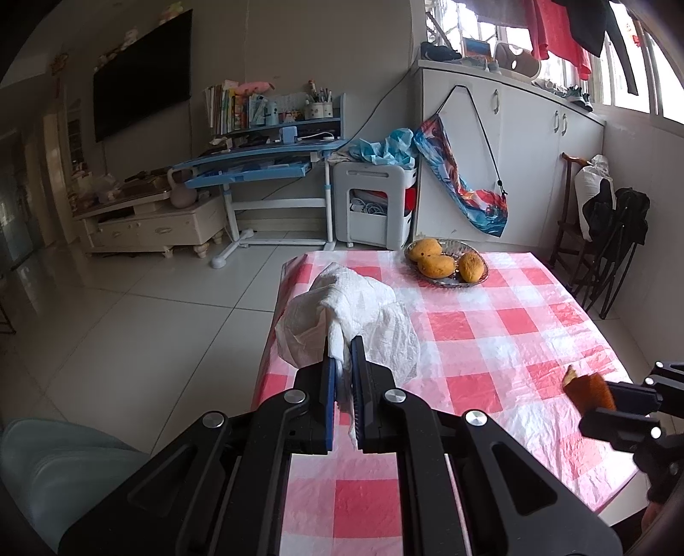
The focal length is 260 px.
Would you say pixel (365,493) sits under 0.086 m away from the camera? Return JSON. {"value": false}
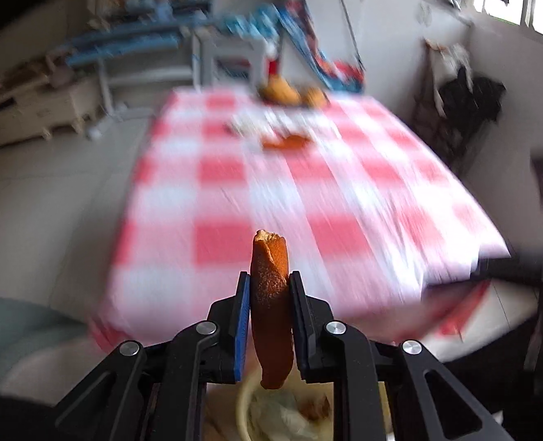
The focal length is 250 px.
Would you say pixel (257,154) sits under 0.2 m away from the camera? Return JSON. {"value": false}
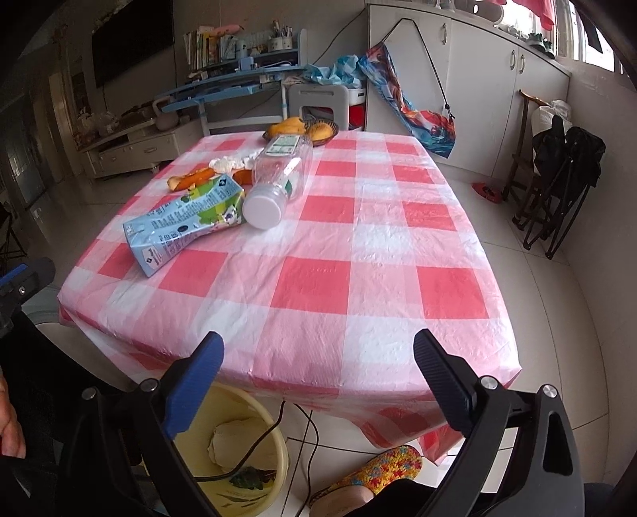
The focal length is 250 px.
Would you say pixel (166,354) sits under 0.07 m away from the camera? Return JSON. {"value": false}
